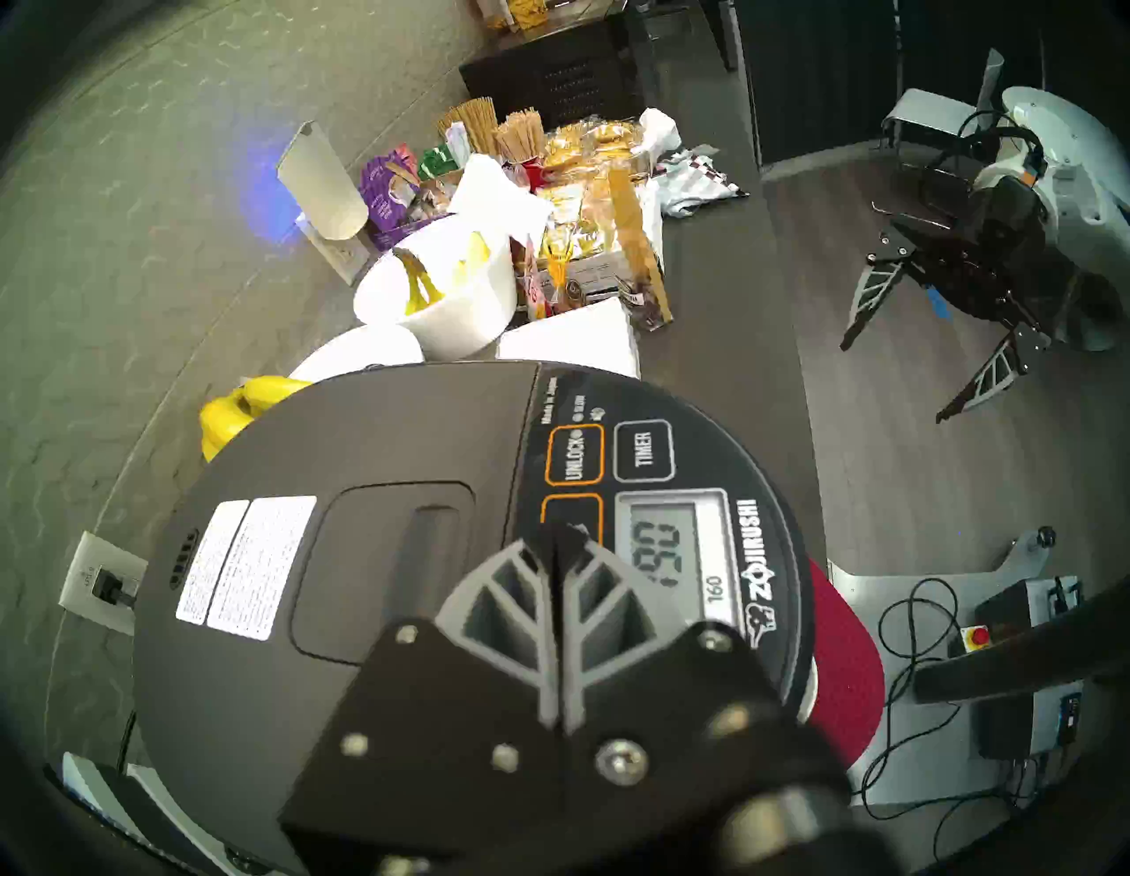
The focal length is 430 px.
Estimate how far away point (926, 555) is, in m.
1.031
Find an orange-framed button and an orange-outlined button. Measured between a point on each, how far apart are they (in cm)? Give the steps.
Orange-framed button: at (574, 509), depth ≈ 12.2 cm
Orange-outlined button: at (570, 427), depth ≈ 14.0 cm
Gap across the image ≈ 2.4 cm
Depth gap = 14.0 - 12.2 = 1.8 cm
Total distance = √(gap across the image² + depth gap²) = √(2.4² + 1.8²) = 3.0 cm
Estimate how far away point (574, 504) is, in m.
0.123
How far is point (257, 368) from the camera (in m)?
0.475
